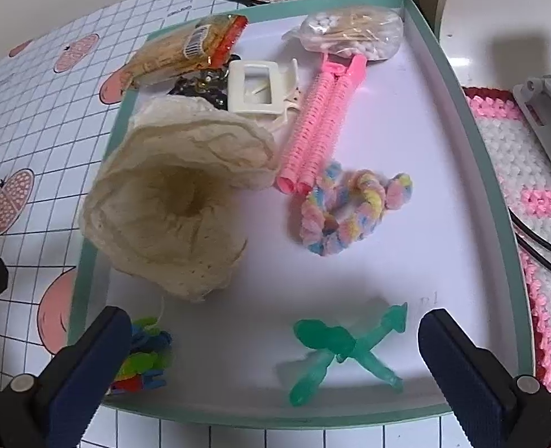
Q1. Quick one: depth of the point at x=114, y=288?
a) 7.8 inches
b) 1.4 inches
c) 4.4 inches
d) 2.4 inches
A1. a) 7.8 inches

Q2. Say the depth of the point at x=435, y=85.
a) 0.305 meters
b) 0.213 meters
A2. b) 0.213 meters

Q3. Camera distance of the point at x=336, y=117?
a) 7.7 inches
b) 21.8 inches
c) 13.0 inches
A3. a) 7.7 inches

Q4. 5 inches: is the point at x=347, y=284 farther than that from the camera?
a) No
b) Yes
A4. b) Yes

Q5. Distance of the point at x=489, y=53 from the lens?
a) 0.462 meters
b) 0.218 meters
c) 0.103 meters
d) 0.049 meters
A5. b) 0.218 meters

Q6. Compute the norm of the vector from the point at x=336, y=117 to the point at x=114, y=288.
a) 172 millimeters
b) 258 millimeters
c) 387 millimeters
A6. a) 172 millimeters

